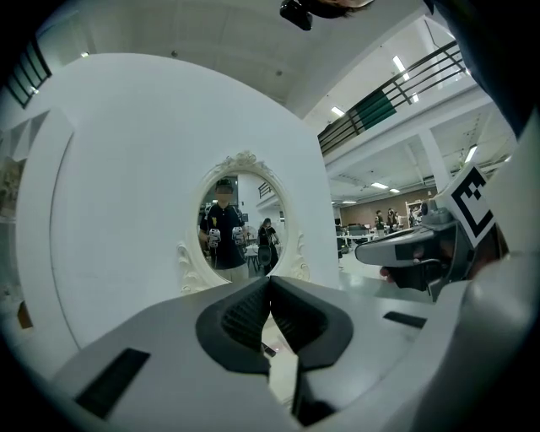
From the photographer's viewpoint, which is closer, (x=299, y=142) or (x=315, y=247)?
(x=315, y=247)

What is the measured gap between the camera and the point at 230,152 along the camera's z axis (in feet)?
2.119

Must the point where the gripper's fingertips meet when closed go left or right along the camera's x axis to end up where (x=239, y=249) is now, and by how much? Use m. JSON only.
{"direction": "left", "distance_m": 0.155}

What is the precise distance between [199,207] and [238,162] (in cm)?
29.3

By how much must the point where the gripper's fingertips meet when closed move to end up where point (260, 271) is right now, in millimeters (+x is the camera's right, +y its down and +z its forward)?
(-52, 249, 531)

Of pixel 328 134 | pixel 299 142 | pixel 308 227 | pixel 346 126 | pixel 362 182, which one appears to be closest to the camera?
pixel 308 227

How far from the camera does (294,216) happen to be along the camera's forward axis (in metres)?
0.735

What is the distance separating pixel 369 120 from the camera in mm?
2148

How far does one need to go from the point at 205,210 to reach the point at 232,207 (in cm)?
13.5

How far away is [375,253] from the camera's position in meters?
0.127

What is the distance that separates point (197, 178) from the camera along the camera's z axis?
55.9cm

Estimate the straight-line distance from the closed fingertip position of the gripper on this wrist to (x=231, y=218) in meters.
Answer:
0.553

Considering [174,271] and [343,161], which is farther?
[343,161]

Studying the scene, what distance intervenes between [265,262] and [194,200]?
470 millimetres

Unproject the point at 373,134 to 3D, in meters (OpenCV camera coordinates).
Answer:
(2.296, -1.748, 2.081)

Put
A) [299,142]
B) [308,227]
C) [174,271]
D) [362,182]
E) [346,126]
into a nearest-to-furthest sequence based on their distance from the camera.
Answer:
[174,271], [308,227], [299,142], [346,126], [362,182]

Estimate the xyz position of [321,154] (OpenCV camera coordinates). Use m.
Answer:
(0.471, -0.534, 1.049)

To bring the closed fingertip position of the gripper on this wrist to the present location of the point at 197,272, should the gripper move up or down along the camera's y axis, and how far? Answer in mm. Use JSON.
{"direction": "down", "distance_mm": 196}

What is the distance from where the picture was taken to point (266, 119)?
31.90 inches

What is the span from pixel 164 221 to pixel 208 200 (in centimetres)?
22.7

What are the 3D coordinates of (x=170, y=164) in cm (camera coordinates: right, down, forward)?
(-47.8, -23.9, 51.1)

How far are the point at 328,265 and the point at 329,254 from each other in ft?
0.267

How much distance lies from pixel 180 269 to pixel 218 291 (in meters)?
0.566

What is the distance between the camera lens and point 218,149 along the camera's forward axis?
62.0 centimetres

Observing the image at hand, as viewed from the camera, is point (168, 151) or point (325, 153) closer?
point (168, 151)

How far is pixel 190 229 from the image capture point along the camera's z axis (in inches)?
19.33

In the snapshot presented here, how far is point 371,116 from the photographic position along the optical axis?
2086mm
